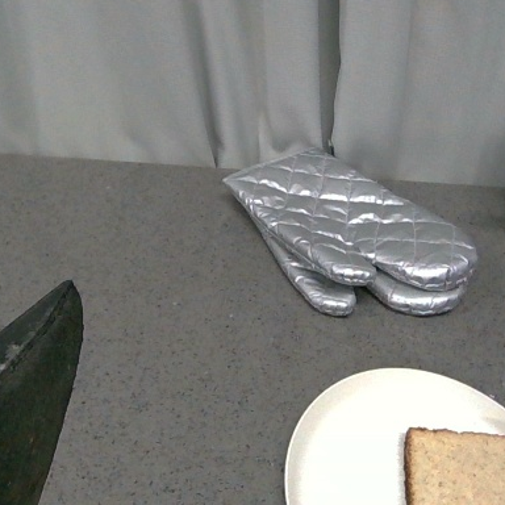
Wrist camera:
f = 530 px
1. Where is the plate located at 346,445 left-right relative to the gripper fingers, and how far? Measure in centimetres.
right: 6.3 cm
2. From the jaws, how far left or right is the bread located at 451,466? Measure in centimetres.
right: 13.0 cm
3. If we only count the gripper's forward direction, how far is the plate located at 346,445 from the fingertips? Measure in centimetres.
roughly 15.9 cm
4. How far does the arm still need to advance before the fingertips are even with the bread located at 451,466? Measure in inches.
roughly 5.4 in
